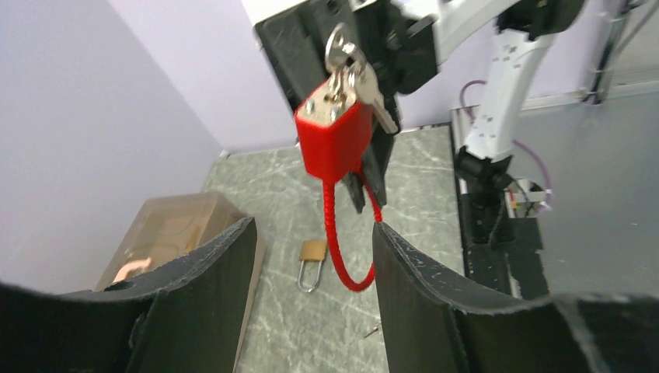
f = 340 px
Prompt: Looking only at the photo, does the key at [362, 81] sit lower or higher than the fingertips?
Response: Higher

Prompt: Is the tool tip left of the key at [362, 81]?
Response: Yes

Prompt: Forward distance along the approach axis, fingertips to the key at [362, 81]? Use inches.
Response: Approx. 1.0 inches

